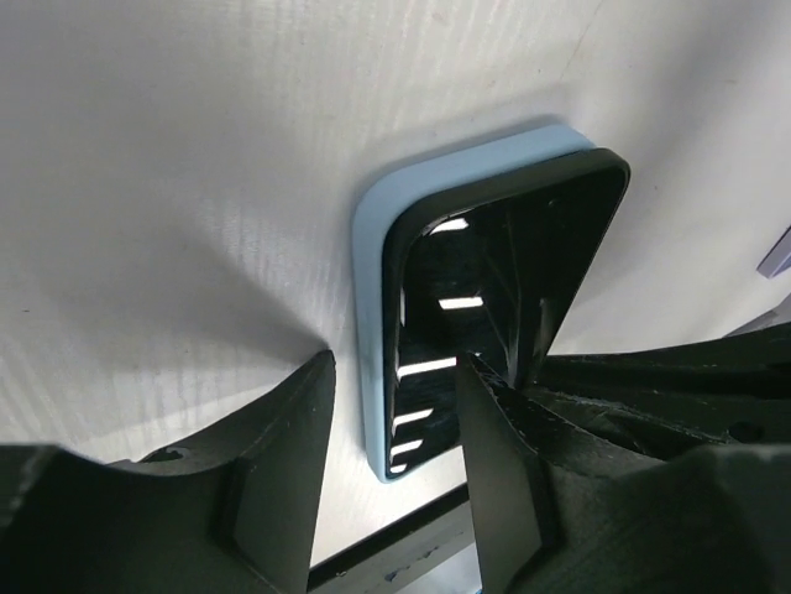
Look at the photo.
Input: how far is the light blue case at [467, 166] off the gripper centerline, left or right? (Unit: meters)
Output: 0.018 meters right
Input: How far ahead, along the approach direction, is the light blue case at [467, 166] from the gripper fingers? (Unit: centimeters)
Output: 1.4 centimeters
